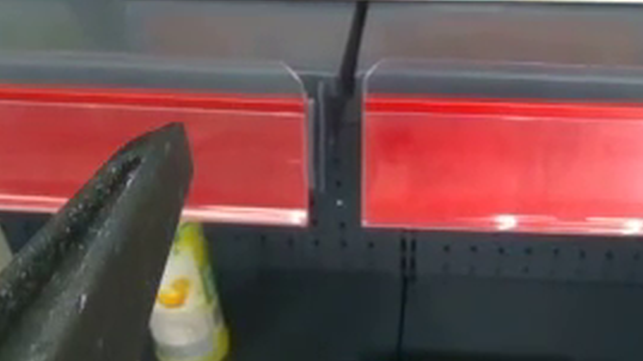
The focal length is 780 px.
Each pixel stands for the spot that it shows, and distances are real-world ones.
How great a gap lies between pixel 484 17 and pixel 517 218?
0.236 ft

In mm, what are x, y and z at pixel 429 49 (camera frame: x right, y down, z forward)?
(36, -43, 251)

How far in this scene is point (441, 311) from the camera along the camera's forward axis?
70.1 cm

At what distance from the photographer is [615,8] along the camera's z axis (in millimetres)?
264

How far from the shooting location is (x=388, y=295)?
0.721 metres

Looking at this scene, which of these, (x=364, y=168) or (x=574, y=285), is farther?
(x=574, y=285)

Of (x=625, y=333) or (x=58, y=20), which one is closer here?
(x=58, y=20)

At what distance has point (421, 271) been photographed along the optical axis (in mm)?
731

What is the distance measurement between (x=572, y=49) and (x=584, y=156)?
37 mm

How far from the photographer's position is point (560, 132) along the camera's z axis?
0.234 m

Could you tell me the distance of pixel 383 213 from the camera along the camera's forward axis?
0.248 m

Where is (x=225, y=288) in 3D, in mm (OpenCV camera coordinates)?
(-85, 101, 744)

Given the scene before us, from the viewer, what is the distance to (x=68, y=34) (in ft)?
0.882

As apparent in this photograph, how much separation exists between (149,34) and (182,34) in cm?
1.1

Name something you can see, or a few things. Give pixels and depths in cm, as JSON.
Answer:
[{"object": "yellow bottle", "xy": [197, 311], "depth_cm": 64.3}]

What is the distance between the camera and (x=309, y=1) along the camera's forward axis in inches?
11.01

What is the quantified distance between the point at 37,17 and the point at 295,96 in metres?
0.098
